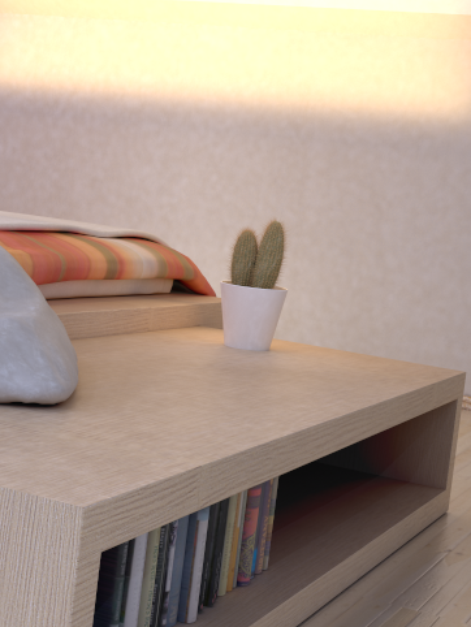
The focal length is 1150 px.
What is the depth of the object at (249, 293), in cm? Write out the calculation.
Endpoints: (269, 223), (268, 350)
True size ≈ 26.7 cm
Size in pixels = √((269 − 268)² + (350 − 223)²) = 127 px
Depth = focal length × true size ÷ size in pixels = 1150 × 26.7 ÷ 127 = 241.8 cm
